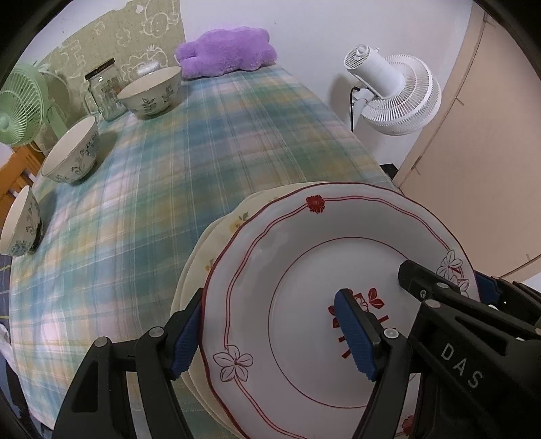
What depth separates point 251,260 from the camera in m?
0.118

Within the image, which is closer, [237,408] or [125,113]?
[237,408]

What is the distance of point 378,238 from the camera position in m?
0.137

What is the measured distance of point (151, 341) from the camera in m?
0.066

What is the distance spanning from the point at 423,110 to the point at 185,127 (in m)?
0.536

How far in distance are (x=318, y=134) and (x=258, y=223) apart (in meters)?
0.197

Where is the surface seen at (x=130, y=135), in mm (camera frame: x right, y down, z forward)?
(-247, -174, 268)

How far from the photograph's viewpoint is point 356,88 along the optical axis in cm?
43.0

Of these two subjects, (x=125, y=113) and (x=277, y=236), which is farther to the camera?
(x=125, y=113)

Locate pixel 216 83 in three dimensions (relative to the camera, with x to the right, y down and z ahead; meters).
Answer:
(-0.116, -0.315, 0.336)

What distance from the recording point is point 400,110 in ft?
1.283

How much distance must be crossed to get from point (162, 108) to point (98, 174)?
0.156 m

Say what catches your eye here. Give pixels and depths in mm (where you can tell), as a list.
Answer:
- glass jar [105, 88]
- plaid bed [169, 169]: 227 mm
- green fan [20, 108]
- purple plush [227, 51]

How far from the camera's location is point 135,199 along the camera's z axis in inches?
8.17

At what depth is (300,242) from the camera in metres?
0.133

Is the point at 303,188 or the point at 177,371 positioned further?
the point at 303,188

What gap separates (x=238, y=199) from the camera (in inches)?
8.11

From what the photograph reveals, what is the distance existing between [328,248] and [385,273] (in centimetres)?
4.6
